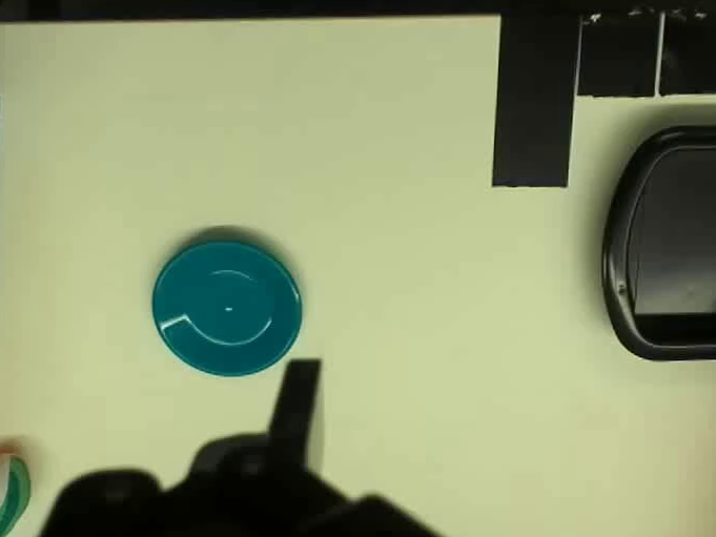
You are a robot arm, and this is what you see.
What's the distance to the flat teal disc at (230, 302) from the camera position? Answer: Seen from the camera, the flat teal disc at (230, 302) lies at a depth of 0.521 m.
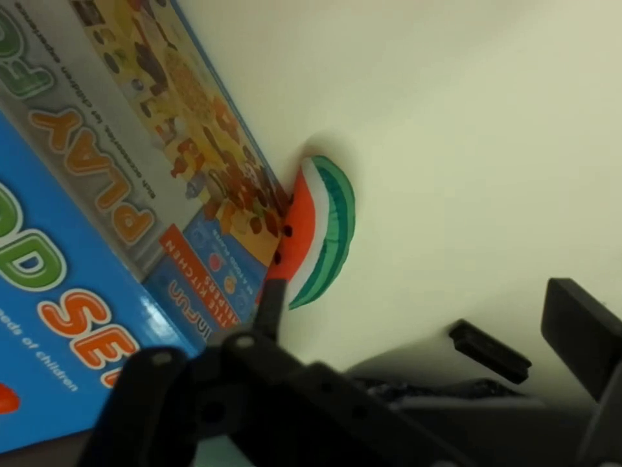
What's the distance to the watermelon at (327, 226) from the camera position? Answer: Seen from the camera, the watermelon at (327, 226) lies at a depth of 0.311 m.
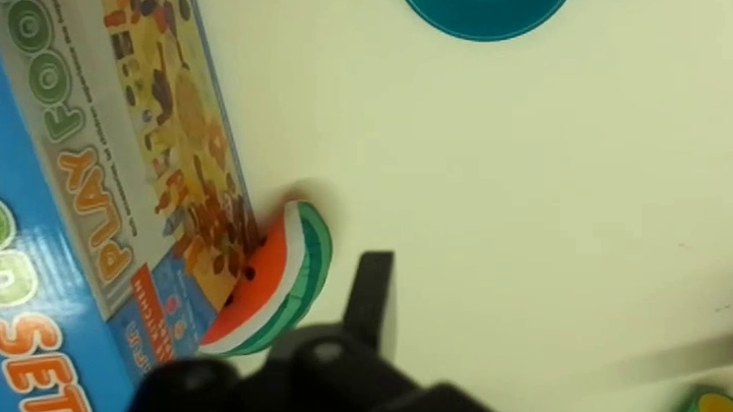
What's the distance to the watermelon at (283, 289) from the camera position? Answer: Seen from the camera, the watermelon at (283, 289) lies at a depth of 0.461 m.
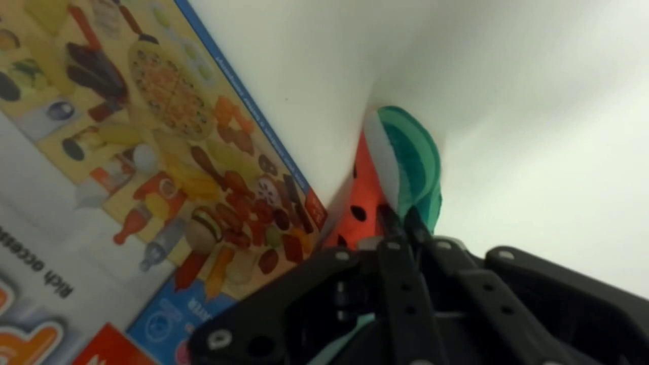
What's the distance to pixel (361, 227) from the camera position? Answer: Seen from the camera, pixel (361, 227) lies at a depth of 0.175 m.
